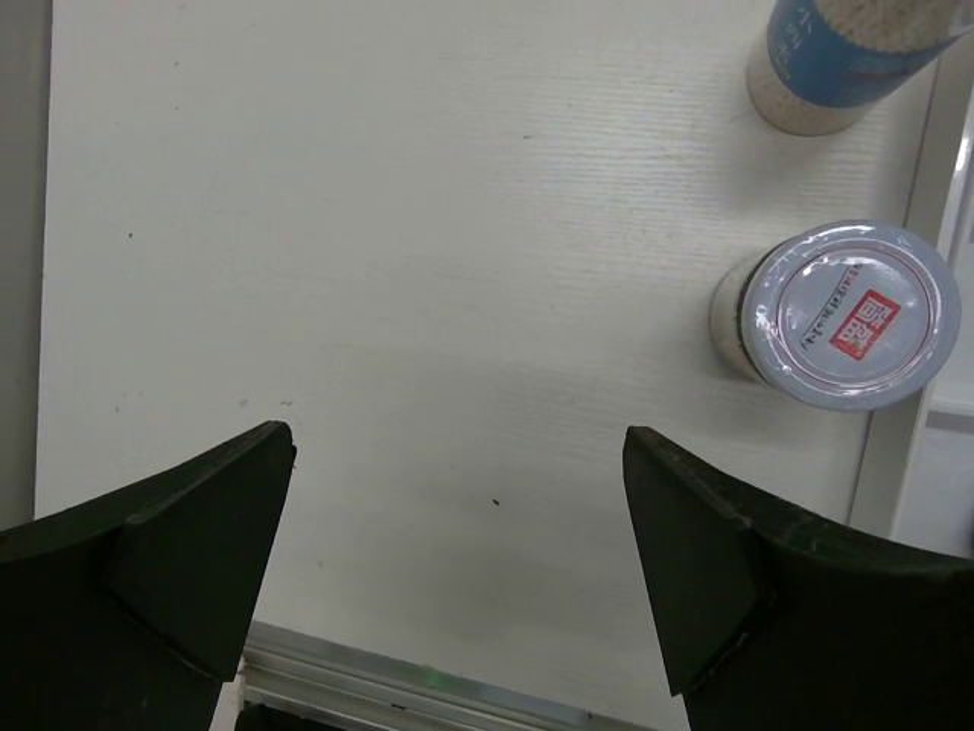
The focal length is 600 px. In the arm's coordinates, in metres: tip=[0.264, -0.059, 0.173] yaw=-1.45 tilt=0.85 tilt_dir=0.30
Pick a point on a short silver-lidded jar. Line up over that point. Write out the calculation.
Short silver-lidded jar: at (860, 316)
Where the gripper would land: (531, 388)
Offset right in the image ≈ 0.115 m
Offset up in the image ≈ 0.032 m
Image right, in the arm's axes = (cos(yaw), sin(yaw)) = (cos(-1.45), sin(-1.45)) = (0.121, -0.993)
Image up, in the arm's axes = (-sin(yaw), cos(yaw)) = (0.993, 0.121)
Move = offset right × image right + offset up × image up = 0.115 × (0.121, -0.993) + 0.032 × (0.993, 0.121) = (0.046, -0.110) m
New position = tip + move = (0.264, -0.059) + (0.046, -0.110) = (0.310, -0.169) m
Distance to move = √(0.046² + (-0.110)²) = 0.119 m
Lined up to begin with (within 0.02 m)? 0.119 ≥ 0.02, so no
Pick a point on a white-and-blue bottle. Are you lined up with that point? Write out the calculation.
White-and-blue bottle: at (830, 63)
Where the gripper would land: (531, 388)
Offset right in the image ≈ 0.110 m
Offset up in the image ≈ 0.120 m
Image right, in the arm's axes = (cos(yaw), sin(yaw)) = (cos(-1.45), sin(-1.45)) = (0.121, -0.993)
Image up, in the arm's axes = (-sin(yaw), cos(yaw)) = (0.993, 0.121)
Move = offset right × image right + offset up × image up = 0.110 × (0.121, -0.993) + 0.120 × (0.993, 0.121) = (0.132, -0.095) m
New position = tip + move = (0.264, -0.059) + (0.132, -0.095) = (0.396, -0.154) m
Distance to move = √(0.132² + (-0.095)²) = 0.163 m
Lined up (within 0.02 m)? 0.163 ≥ 0.02, so no
